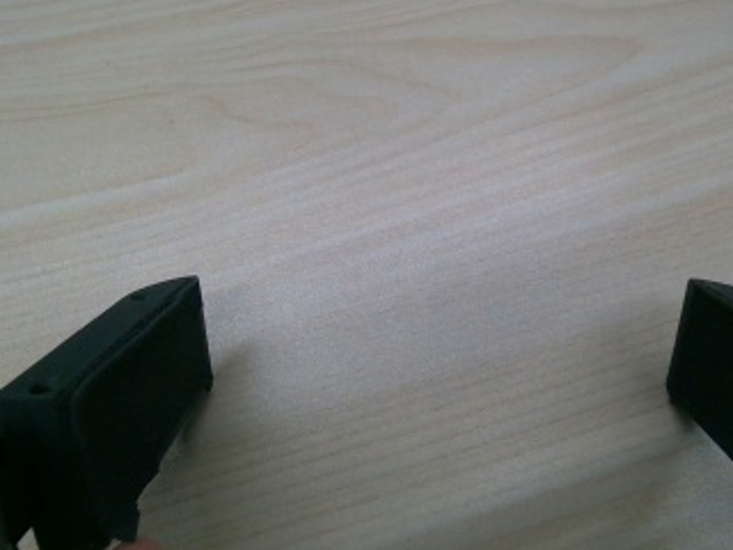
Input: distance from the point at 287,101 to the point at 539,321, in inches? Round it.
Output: ~3 in
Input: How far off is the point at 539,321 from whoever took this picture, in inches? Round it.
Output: ~4 in
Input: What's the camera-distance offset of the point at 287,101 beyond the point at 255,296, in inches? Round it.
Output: ~1 in
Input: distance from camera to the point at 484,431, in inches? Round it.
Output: ~4 in
